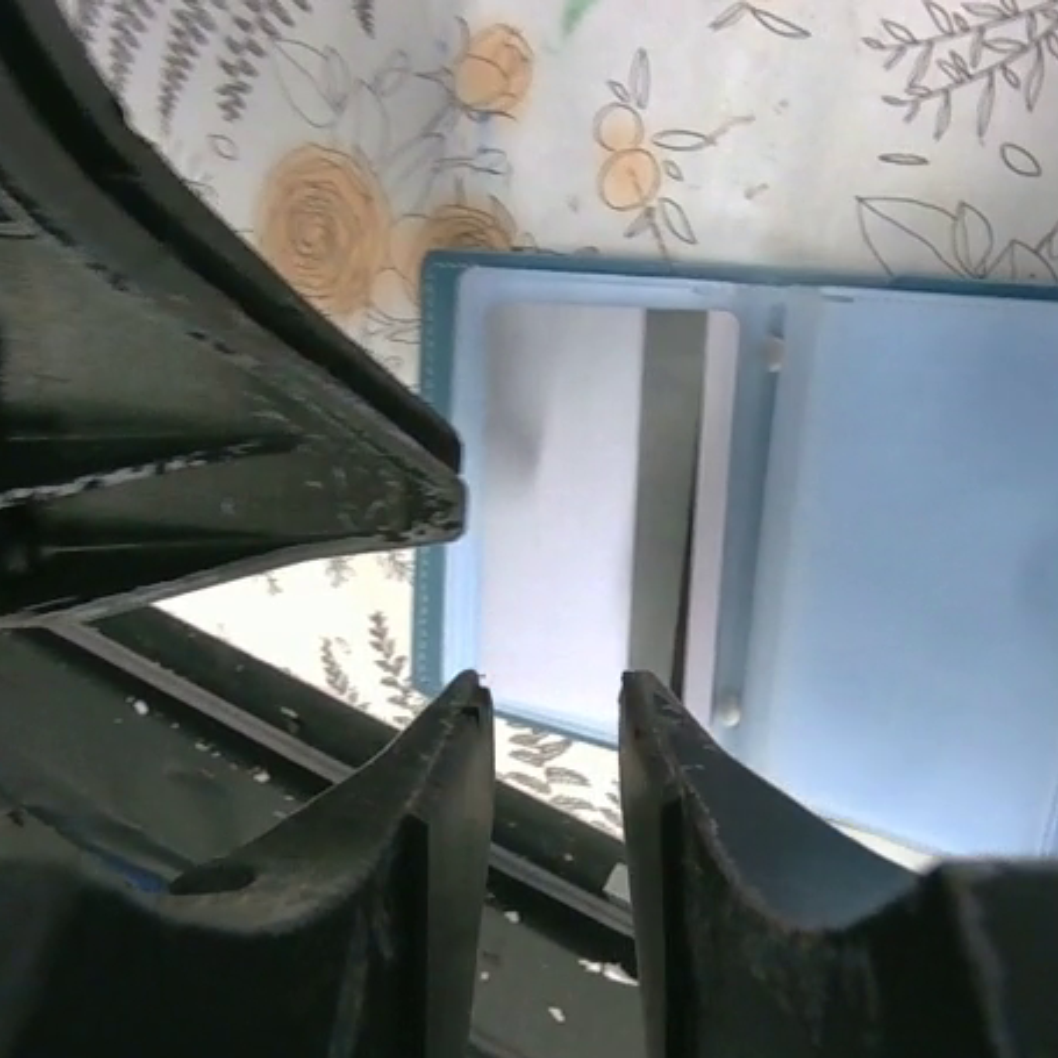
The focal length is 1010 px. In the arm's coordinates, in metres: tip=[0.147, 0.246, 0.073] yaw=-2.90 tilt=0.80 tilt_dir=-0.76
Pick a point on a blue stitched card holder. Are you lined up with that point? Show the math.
Blue stitched card holder: pixel (856, 498)
Spot straight below the gripper: (698, 605)
Gap right in the image ≈ 0.030 m
Gap up in the image ≈ 0.024 m
Image right, in the arm's axes = (cos(yaw), sin(yaw)) = (cos(-2.90), sin(-2.90)) = (-0.971, -0.239)
Image up, in the arm's axes = (-sin(yaw), cos(yaw)) = (0.239, -0.971)
Move = gap right * image right + gap up * image up = 0.030 * (-0.971, -0.239) + 0.024 * (0.239, -0.971) = (-0.023, -0.030) m
Goal = tip + move = (0.147, 0.246) + (-0.023, -0.030) = (0.124, 0.216) m
Distance to move = sqrt((-0.023)^2 + (-0.030)^2) = 0.038 m
Lined up (within 0.02 m)? 0.038 >= 0.02, so no
